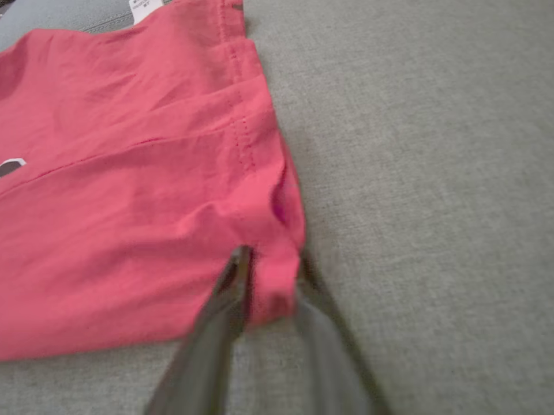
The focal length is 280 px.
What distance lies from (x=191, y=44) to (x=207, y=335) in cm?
14.8

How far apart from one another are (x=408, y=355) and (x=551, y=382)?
3.8 centimetres

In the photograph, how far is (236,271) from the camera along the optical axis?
0.089 meters

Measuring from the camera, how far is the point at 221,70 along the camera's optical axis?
0.487ft

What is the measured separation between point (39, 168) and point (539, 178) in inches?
7.87

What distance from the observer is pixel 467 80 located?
13.7cm

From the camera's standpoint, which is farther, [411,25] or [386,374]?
[411,25]

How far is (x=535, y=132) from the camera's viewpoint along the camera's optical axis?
4.57 inches

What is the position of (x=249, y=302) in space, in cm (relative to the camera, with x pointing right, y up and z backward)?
(-0.8, -2.9, -8.3)

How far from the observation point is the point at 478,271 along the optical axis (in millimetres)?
91

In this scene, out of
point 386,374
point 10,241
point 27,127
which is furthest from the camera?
point 27,127

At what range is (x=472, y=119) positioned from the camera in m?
0.124

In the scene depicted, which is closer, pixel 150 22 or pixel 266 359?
pixel 266 359

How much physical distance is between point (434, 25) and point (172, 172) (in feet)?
0.551

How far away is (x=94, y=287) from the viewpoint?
0.094 m

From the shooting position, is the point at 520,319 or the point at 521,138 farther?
the point at 521,138

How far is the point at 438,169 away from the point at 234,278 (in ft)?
0.289

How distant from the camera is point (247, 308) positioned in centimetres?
8.3

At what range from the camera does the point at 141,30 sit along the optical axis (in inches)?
6.61

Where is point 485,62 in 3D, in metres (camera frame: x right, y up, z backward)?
(0.101, 0.070, -0.143)

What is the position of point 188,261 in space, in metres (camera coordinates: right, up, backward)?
(-0.031, -0.019, -0.097)

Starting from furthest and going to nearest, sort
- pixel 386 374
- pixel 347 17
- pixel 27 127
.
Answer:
1. pixel 347 17
2. pixel 27 127
3. pixel 386 374
